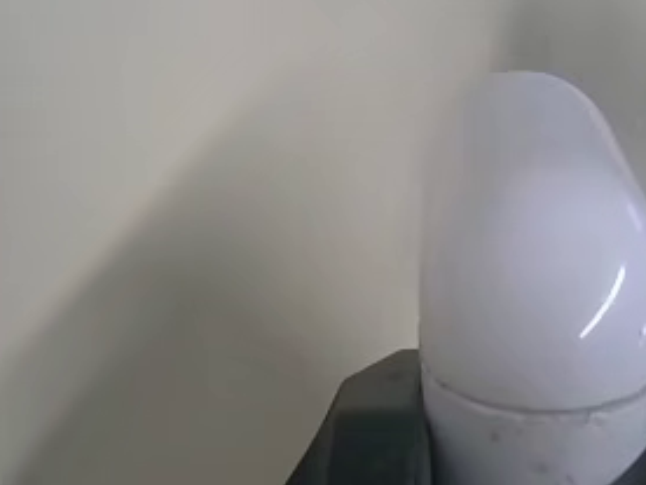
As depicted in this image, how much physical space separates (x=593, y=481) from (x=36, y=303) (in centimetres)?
7.8

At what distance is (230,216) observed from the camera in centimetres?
14.7

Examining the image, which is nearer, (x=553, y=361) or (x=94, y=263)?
(x=553, y=361)

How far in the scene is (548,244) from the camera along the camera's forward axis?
68mm

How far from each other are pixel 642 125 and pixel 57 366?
19.0cm

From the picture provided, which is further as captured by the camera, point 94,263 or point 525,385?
point 94,263

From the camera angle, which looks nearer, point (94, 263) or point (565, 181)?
point (565, 181)

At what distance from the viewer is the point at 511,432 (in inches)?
2.65

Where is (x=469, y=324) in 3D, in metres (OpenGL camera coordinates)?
(0.011, -0.006, -0.068)

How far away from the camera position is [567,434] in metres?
0.066

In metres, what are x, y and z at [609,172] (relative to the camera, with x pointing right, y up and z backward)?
(0.023, 0.006, -0.074)

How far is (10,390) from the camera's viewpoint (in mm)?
114

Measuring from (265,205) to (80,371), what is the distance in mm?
45

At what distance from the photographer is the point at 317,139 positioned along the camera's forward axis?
16.8cm

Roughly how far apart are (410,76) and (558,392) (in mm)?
140

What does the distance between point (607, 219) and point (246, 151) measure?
9.5cm

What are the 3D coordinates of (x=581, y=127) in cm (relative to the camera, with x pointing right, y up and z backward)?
(2.2, 1.0, -7.9)

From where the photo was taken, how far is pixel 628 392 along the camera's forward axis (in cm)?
6.6

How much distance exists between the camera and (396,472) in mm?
66

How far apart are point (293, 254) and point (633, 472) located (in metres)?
0.088

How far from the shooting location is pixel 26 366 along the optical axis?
116mm
